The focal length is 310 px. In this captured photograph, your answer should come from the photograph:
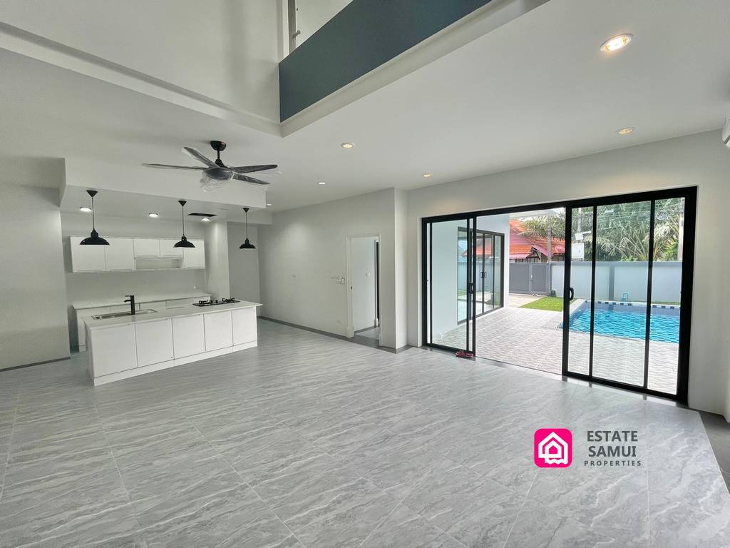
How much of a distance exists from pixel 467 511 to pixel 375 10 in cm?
352

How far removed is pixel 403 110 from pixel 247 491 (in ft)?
10.2

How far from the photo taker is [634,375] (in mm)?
3688

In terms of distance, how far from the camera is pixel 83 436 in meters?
2.86

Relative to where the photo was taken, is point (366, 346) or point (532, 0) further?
point (366, 346)

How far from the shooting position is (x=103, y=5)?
2002 millimetres

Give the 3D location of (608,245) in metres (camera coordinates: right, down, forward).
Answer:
(2.97, -0.34, 3.74)

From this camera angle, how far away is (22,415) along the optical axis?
327 centimetres

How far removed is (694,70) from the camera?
2.01m

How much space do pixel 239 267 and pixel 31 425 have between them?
561cm

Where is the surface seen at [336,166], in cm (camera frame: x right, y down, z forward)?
(-38, -140, 399)

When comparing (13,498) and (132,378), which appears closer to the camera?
(13,498)

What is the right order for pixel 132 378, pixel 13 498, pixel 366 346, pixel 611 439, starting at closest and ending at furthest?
pixel 13 498 → pixel 611 439 → pixel 132 378 → pixel 366 346

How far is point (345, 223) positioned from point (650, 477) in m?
5.26

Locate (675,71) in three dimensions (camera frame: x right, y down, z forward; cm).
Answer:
(204, -133, 201)

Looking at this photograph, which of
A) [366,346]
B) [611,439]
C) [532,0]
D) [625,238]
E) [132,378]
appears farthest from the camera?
[366,346]

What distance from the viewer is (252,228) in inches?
338

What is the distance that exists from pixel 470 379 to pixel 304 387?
217cm

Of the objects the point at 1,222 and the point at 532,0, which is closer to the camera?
the point at 532,0

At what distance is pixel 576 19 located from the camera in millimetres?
1566

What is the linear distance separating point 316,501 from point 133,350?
375cm

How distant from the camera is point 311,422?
9.98 ft

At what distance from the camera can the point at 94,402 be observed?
3.54m
